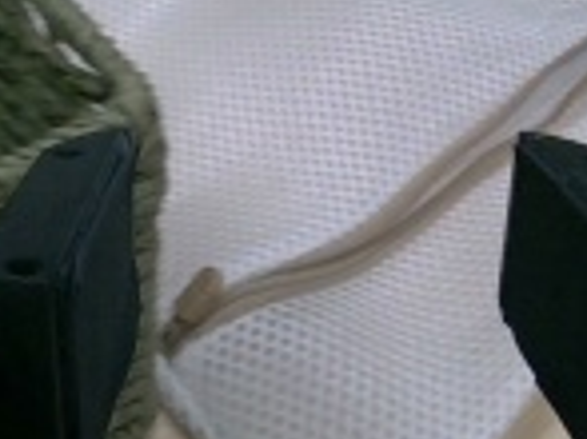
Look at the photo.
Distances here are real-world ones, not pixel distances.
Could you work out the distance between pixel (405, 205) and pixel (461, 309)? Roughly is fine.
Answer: 38 millimetres
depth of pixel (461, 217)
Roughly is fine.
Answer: 275 millimetres
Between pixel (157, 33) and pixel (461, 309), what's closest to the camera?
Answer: pixel (461, 309)
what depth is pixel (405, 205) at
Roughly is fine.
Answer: 272 millimetres
